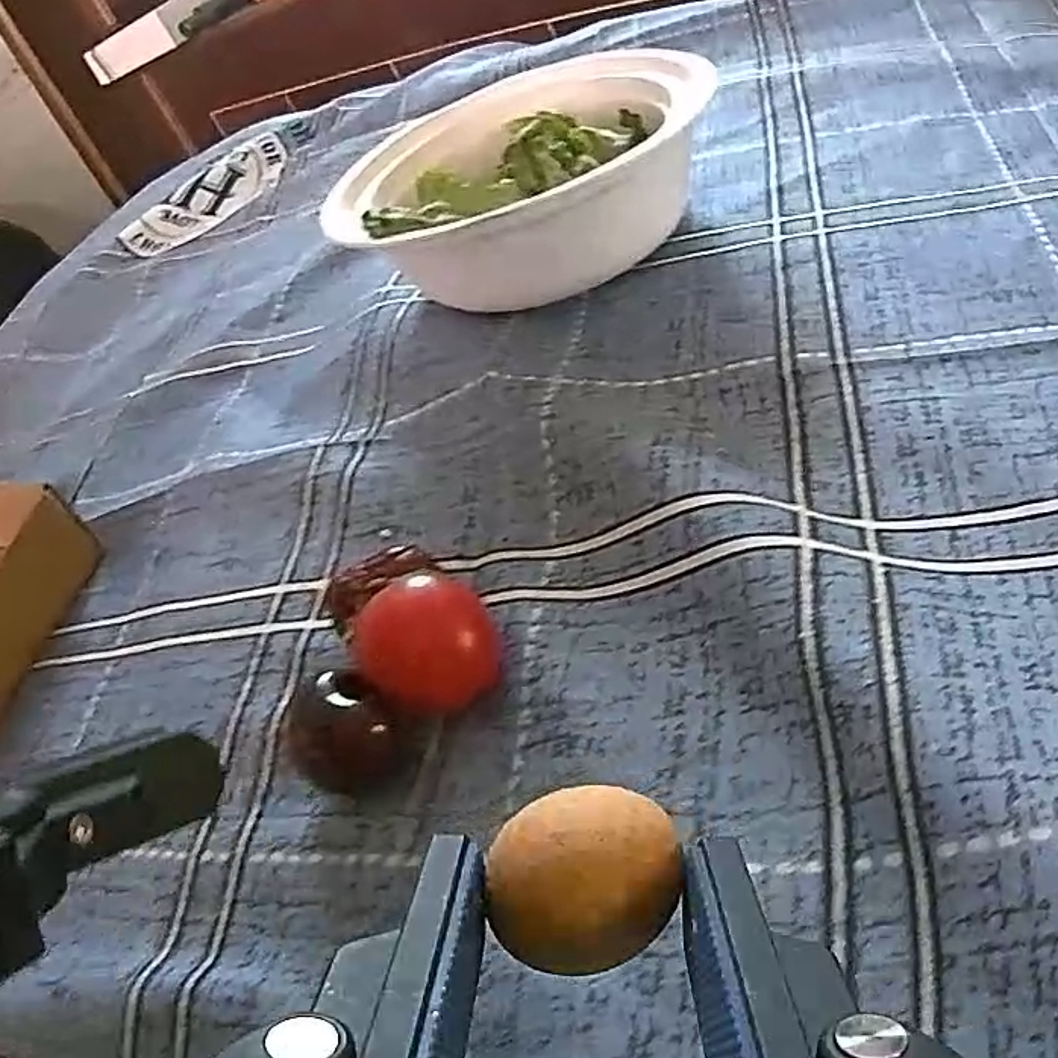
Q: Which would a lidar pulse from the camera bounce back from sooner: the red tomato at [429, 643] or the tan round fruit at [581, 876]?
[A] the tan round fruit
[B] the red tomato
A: A
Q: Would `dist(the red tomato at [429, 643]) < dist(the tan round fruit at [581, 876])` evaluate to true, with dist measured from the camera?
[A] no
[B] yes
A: A
